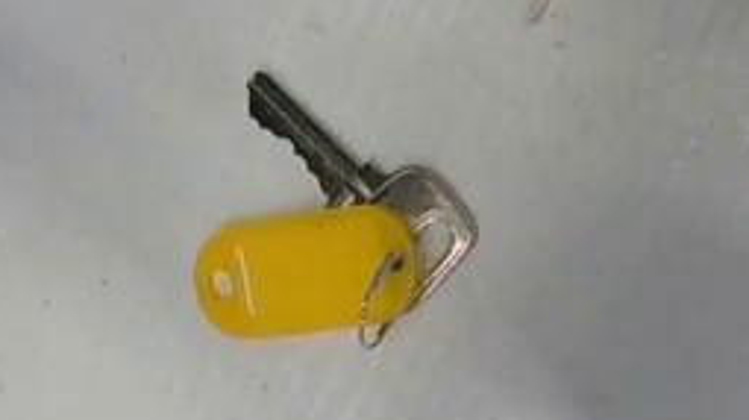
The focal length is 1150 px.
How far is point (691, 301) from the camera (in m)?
0.185
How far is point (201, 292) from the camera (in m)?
0.226
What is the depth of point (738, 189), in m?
0.178
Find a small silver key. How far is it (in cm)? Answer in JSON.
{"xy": [415, 192], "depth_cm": 20.3}
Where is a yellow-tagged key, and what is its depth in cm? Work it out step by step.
Location: (330, 268)
Edges: (304, 214), (309, 331)
Size in pixels = sqrt((309 - 304)^2 + (331 - 214)^2) = 117 px
Physical size ≈ 2.1 cm
Depth = focal length * physical size / size in pixels = 1150 * 2.1 / 117 = 20.6 cm
